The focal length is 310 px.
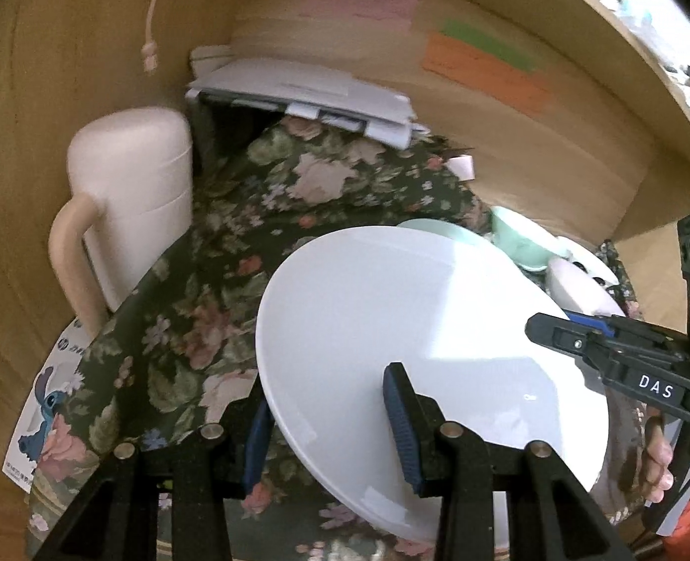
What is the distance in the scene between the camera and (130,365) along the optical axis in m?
0.131

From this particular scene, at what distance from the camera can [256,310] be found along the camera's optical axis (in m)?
0.221

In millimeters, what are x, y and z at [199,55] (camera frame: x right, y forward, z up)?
(-151, 232, 244)

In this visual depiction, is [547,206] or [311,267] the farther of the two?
[547,206]

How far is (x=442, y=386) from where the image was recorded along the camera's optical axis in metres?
0.137

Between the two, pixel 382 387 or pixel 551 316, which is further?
pixel 551 316

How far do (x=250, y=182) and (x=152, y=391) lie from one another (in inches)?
8.25

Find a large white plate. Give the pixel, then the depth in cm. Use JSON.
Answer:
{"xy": [432, 347], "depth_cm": 15.4}

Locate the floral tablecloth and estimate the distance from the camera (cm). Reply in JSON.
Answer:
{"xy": [193, 292], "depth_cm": 19.3}

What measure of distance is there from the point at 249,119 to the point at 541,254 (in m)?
0.420

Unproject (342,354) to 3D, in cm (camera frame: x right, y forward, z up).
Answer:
(-0.1, 13.0, -3.2)

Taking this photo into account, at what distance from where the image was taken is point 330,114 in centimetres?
23.9

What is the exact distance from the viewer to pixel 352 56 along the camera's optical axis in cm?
32.9

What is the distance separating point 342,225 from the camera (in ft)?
1.104

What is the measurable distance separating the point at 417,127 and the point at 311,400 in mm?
316

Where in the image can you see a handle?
(69, 251)

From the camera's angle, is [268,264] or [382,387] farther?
[268,264]

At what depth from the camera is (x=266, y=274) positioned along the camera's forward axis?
254 mm

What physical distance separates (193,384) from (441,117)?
44.3 centimetres

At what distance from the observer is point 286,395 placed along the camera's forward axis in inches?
3.86
